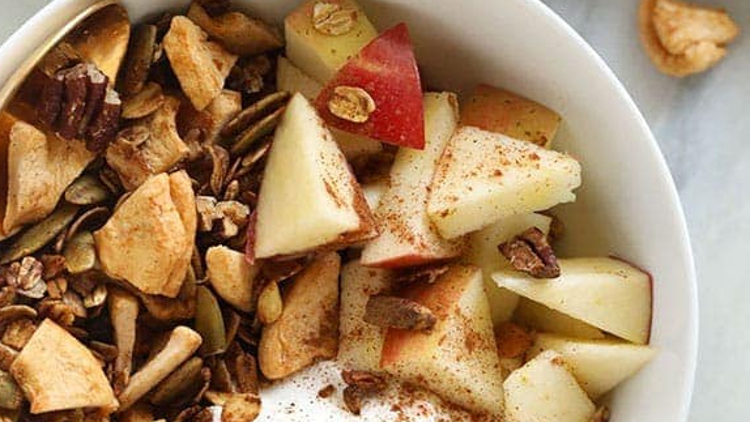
[request] What is the true 3D distance from the dried apple chip at (60,373) to the white ceramic bowl at (448,58)?
[reply] ~10.4 centimetres
[request] Find the distance between pixel (5,350) and pixel (532,316).
[reply] ~10.6 centimetres
[request] How far would I have to move to get from pixel (322,184) to pixel (515,25) in a straight line?
[reply] ~5.1 centimetres
[request] I want to know how far the dried apple chip at (60,373) is from the camera.
[reply] ~39.7 centimetres
[request] Tell me the distance from the viewpoint to the white ceramic bowl.
[reply] ~42.8 centimetres
